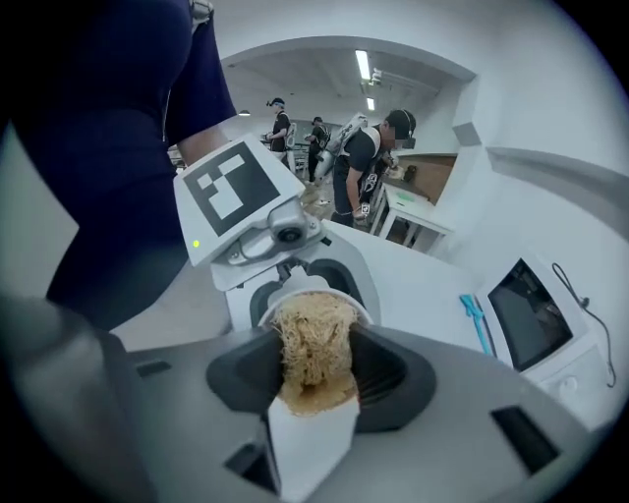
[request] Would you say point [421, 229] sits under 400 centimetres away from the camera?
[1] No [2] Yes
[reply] [2] Yes
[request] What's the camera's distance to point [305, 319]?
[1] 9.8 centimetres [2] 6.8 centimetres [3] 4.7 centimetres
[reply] [1] 9.8 centimetres
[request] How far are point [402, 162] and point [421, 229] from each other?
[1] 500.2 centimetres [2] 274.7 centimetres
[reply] [2] 274.7 centimetres
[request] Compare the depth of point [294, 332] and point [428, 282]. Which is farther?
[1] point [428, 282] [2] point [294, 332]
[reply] [1] point [428, 282]
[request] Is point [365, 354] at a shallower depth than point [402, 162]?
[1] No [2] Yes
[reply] [2] Yes
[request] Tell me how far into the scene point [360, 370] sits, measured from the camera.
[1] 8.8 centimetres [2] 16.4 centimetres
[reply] [1] 8.8 centimetres
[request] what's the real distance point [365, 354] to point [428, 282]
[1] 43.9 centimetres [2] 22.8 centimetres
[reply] [1] 43.9 centimetres
